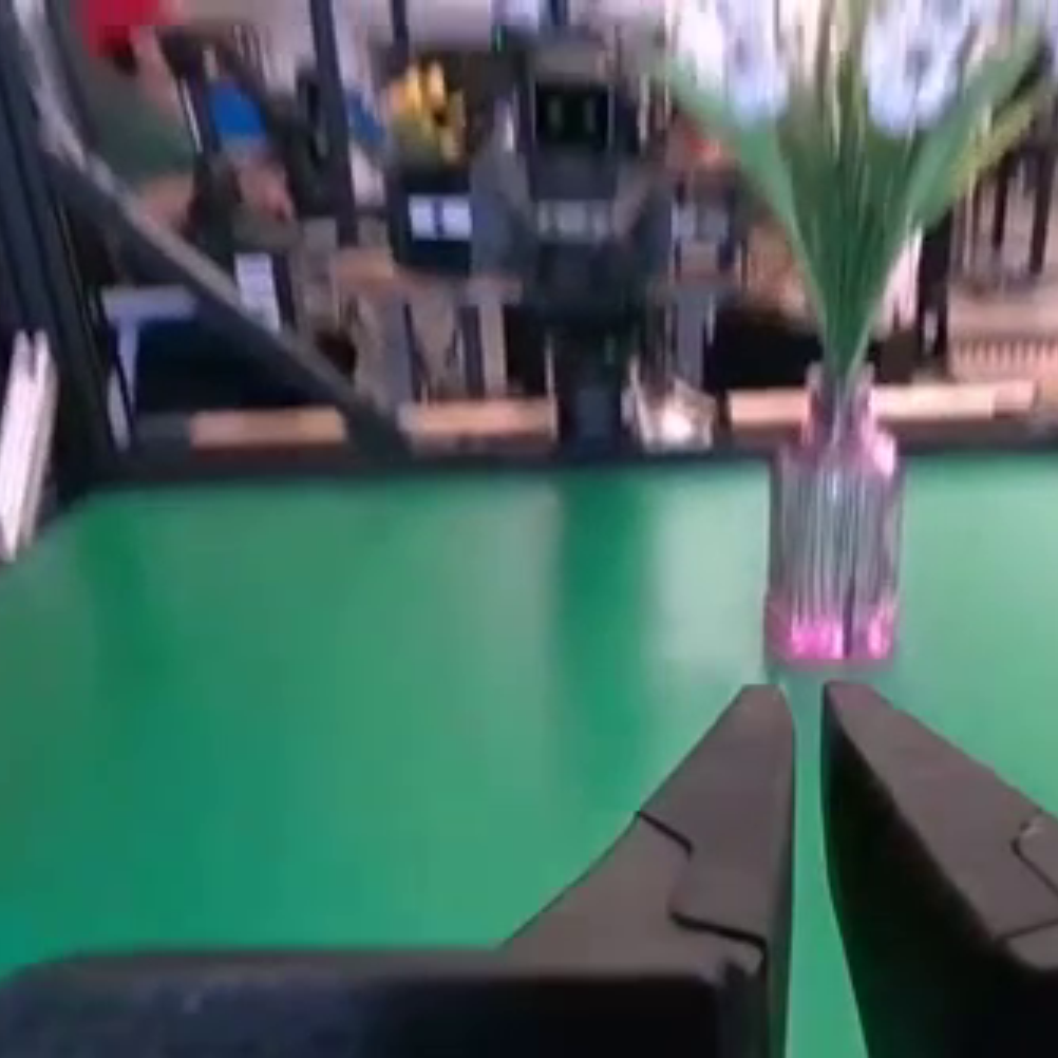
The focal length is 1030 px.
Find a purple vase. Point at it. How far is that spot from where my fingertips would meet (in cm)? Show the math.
Where the fingertips would meet: at (786, 737), depth ≈ 10.9 cm
Purple vase: at (834, 489), depth ≈ 45.4 cm
Forward = object depth - fingertip depth = 45.4 - 10.9 = 34.5 cm
Right of the fingertips ≈ 5.5 cm
Down from the fingertips ≈ -5.1 cm
Distance = sqrt(forward^2 + right^2 + down^2) = sqrt(34.5^2 + 5.5^2 + (-5.1)^2) = 35.3 cm
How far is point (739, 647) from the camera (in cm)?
50.3
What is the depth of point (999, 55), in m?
0.363
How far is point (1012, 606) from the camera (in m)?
0.537
